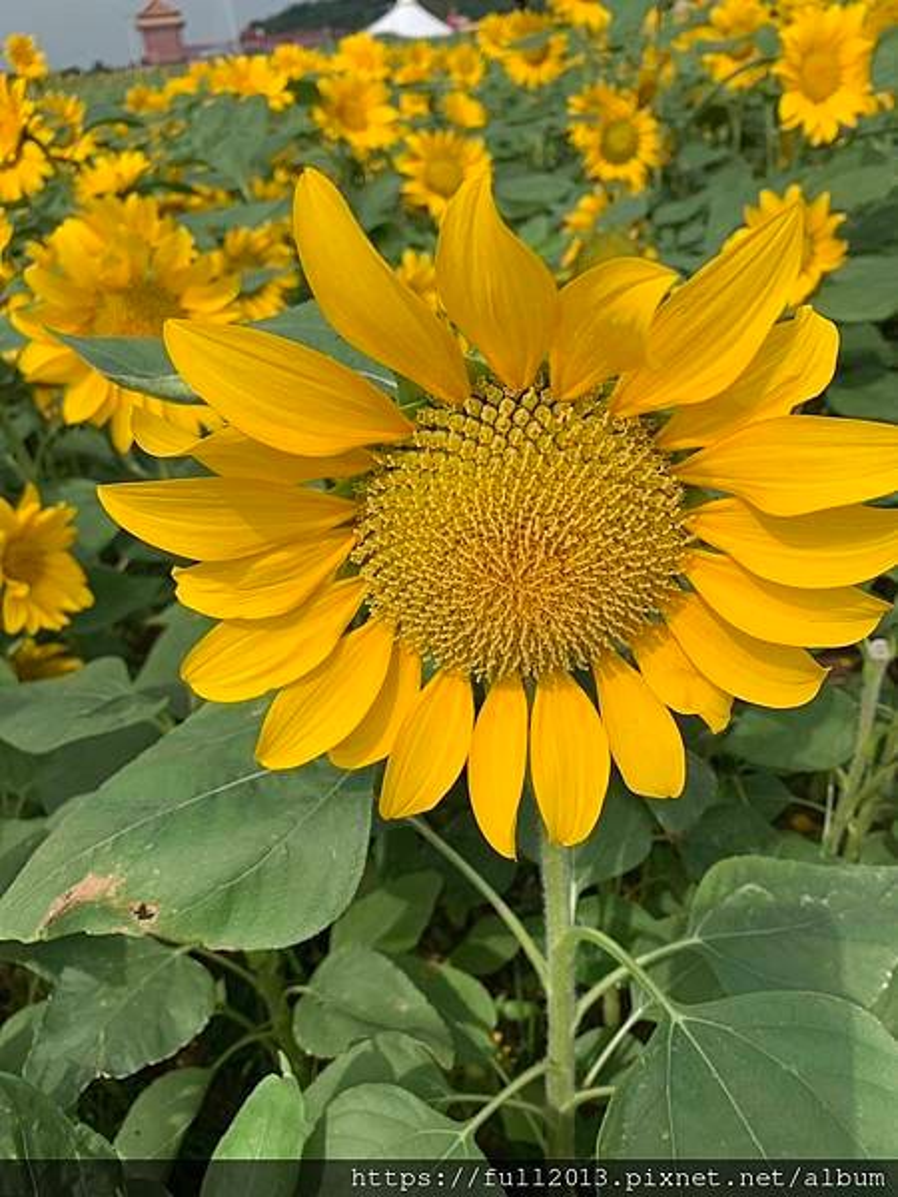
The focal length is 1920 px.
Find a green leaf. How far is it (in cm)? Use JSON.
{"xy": [116, 1012], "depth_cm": 73.9}
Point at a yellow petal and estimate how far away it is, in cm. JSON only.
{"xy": [220, 515], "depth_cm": 60.2}
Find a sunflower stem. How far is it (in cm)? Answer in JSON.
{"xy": [561, 1000], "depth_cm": 70.5}
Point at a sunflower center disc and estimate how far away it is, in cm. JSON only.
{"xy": [519, 533], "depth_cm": 61.6}
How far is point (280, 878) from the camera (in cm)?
65.0
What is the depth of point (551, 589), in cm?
62.4
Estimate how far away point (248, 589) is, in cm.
61.4
